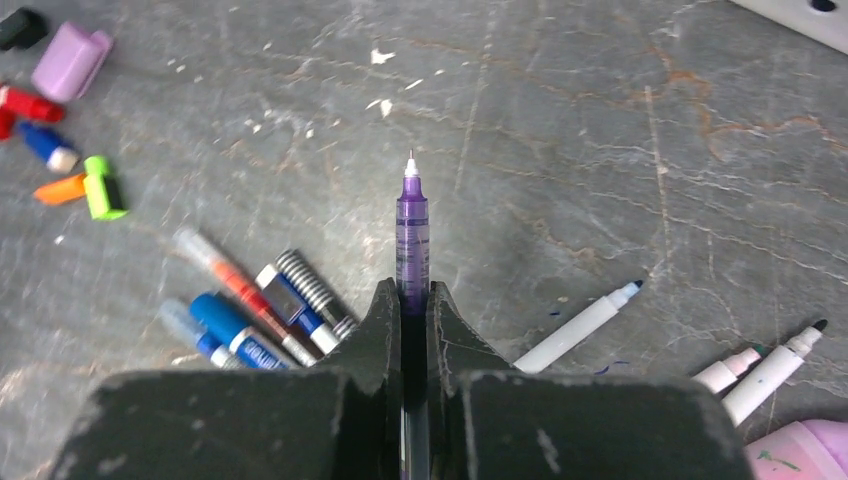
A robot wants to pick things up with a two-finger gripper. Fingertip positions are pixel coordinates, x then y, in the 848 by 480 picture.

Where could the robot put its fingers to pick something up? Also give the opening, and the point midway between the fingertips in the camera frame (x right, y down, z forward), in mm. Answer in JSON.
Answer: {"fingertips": [[95, 141], [125, 234]], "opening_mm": 58, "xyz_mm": [-180, -31, 248]}

